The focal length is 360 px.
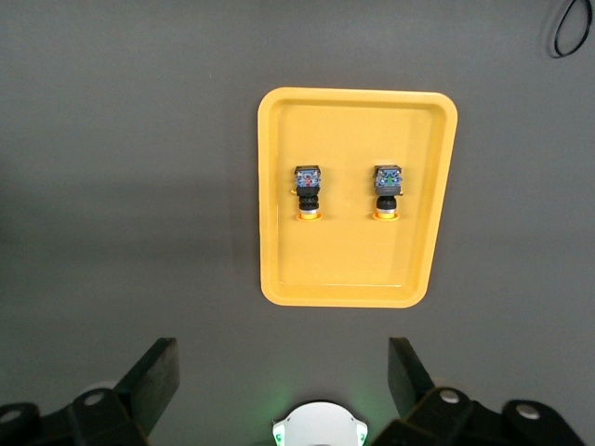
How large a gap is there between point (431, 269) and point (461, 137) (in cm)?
21.6

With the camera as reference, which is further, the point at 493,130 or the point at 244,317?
the point at 244,317

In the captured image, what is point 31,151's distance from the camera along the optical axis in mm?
519

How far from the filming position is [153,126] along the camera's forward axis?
50.6 cm

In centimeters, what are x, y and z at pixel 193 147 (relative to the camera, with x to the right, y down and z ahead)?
(-15.3, -11.1, 51.7)

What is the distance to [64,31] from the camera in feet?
1.512

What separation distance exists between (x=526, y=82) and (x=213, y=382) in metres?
0.712

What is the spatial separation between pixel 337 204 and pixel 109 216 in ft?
1.159

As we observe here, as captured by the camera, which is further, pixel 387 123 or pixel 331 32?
pixel 387 123

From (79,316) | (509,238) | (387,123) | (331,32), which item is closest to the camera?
(331,32)

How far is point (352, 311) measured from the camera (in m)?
0.621

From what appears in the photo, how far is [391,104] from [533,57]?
0.632ft

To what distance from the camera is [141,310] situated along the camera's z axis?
0.621m

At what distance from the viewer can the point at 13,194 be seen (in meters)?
0.543

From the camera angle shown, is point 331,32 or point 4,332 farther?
point 4,332

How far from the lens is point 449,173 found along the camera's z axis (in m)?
0.529

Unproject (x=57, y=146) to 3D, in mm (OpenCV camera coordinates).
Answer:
(-351, -113, 515)

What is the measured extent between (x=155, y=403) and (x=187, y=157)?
438mm

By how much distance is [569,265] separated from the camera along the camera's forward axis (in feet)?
1.922

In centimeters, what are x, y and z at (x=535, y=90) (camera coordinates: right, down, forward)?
(32.1, -18.2, 48.5)

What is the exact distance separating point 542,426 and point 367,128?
1.496 feet

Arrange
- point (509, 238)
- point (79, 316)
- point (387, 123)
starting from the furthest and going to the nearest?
point (79, 316) > point (509, 238) > point (387, 123)

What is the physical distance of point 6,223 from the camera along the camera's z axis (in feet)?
1.839
